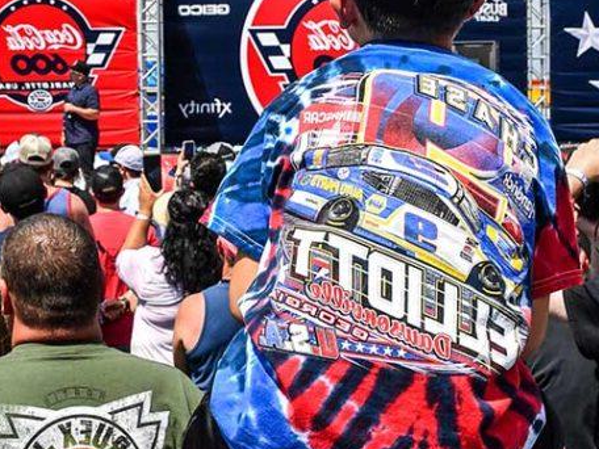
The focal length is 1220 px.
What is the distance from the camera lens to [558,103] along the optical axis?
1979cm

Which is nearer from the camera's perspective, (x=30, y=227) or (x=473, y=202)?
(x=473, y=202)

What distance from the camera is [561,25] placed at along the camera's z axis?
19558 millimetres

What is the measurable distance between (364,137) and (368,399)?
1.24 ft

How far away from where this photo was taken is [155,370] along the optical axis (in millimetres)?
3168

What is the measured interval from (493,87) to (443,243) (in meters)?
0.32

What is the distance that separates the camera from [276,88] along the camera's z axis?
19.7 metres

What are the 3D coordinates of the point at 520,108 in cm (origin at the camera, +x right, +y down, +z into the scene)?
(35, -18, 189)

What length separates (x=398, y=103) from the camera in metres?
1.78

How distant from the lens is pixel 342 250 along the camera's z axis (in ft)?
5.54

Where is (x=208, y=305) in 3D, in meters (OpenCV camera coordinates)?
(-0.35, 0.31, 4.73)

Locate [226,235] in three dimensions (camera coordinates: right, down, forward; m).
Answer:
(-0.11, 0.02, 1.90)

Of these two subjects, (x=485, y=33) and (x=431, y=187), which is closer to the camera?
(x=431, y=187)

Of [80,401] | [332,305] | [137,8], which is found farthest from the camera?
[137,8]

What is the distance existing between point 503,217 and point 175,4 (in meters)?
18.3

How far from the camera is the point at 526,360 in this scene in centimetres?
184

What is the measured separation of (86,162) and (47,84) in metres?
3.40

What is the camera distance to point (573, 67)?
1965cm

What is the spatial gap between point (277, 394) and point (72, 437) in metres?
1.43

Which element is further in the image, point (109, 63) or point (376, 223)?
point (109, 63)

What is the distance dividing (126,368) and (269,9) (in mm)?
16716

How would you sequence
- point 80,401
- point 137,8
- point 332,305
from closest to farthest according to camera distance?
point 332,305 < point 80,401 < point 137,8

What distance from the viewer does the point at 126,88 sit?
19.3 m
